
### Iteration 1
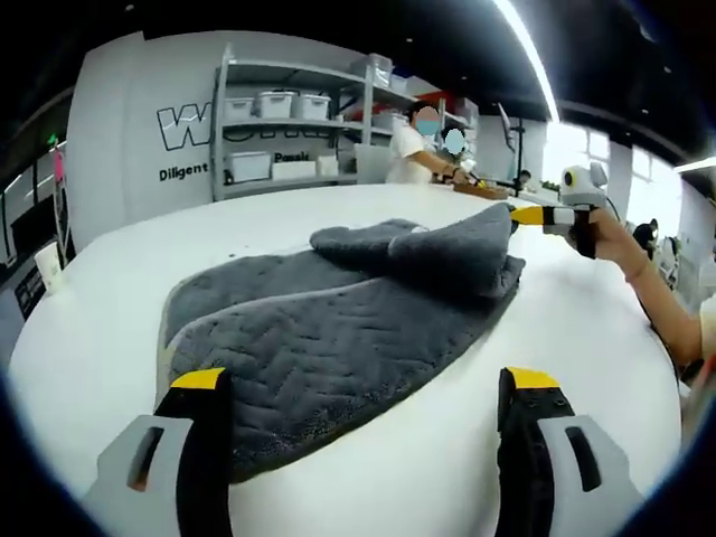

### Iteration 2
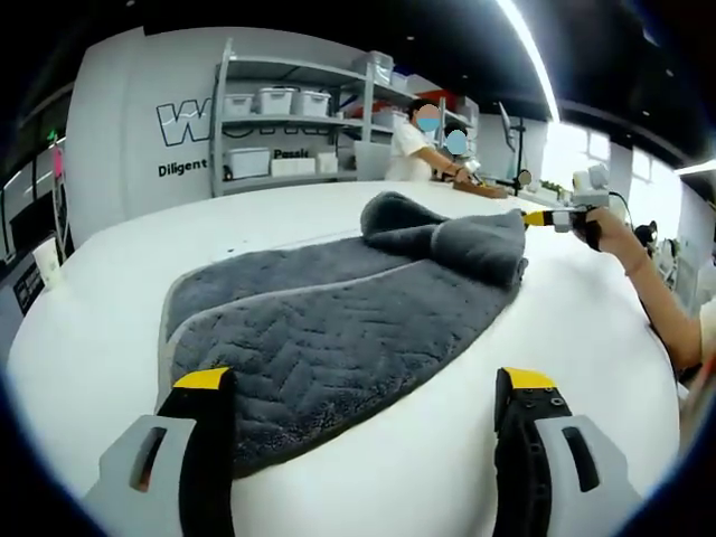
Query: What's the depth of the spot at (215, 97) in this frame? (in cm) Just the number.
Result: 154.7
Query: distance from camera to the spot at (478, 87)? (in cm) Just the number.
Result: 345.4
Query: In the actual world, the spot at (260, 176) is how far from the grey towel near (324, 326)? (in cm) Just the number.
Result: 215.6
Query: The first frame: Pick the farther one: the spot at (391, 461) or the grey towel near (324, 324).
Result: grey towel near (324, 324)
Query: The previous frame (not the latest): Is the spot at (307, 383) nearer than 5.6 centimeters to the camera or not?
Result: no
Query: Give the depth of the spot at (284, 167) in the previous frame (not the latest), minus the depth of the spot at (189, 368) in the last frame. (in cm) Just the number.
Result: 193.0
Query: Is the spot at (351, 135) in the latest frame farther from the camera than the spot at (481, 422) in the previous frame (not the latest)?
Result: yes
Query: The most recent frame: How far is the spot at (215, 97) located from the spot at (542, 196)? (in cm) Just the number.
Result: 389.1
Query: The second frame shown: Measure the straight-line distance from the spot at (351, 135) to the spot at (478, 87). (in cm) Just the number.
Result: 333.1
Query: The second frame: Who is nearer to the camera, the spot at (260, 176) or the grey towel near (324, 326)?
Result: grey towel near (324, 326)
